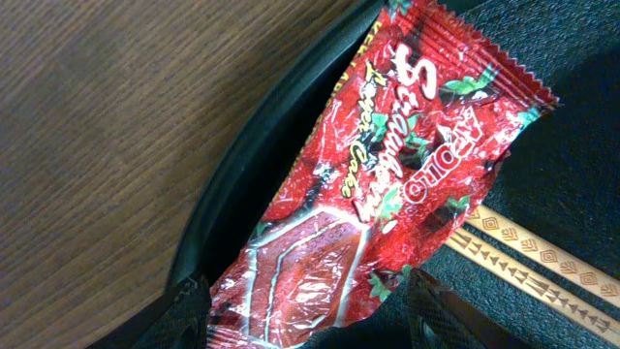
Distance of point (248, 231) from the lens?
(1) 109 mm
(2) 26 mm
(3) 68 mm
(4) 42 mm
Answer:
1
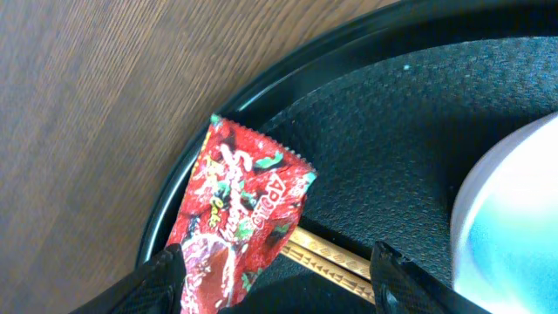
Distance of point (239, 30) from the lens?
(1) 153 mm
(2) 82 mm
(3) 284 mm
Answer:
1
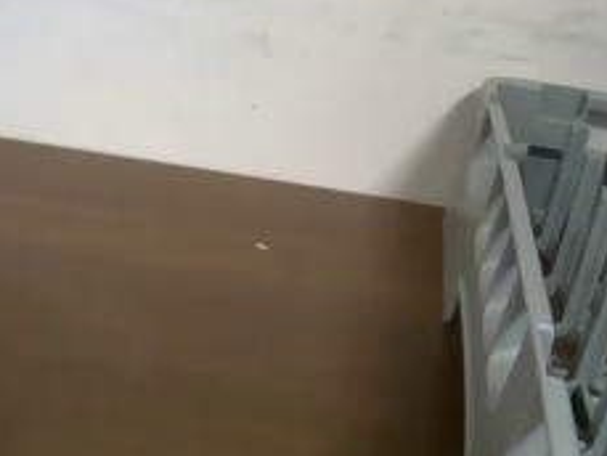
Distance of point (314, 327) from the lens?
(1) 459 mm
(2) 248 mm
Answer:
1
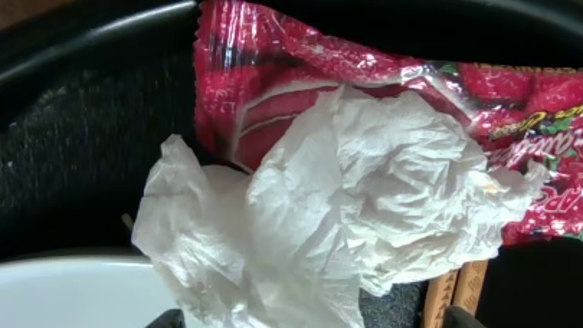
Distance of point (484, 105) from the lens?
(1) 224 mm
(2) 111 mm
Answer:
2
